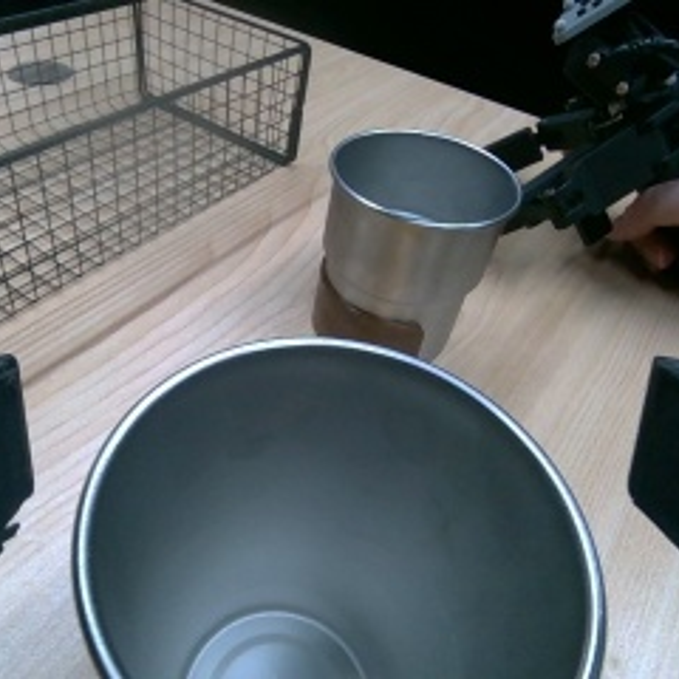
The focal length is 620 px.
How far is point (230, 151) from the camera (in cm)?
41.8
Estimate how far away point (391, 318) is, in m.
0.261
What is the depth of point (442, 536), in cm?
14.3
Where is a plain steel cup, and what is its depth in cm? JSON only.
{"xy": [329, 530], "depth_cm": 16.7}
